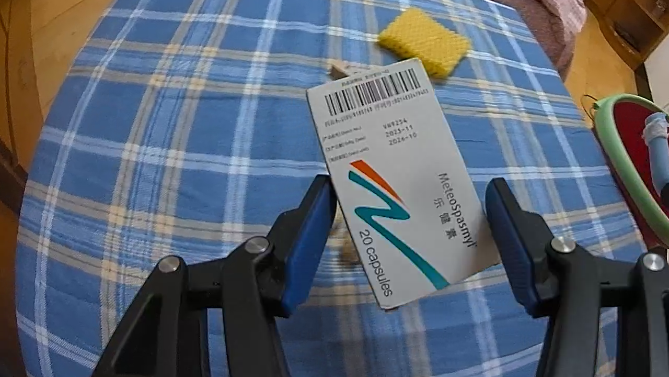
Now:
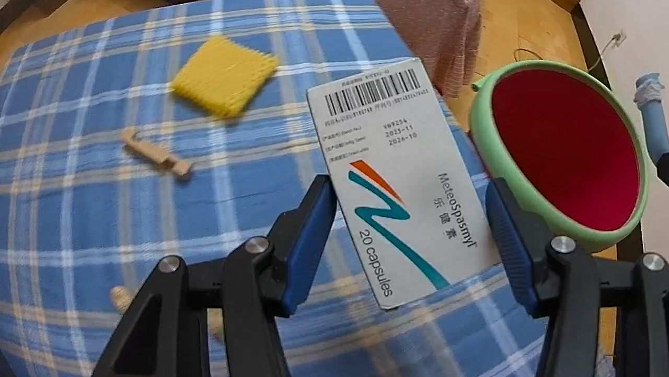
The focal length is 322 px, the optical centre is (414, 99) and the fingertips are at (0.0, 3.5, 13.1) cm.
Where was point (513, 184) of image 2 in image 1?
[629, 188]
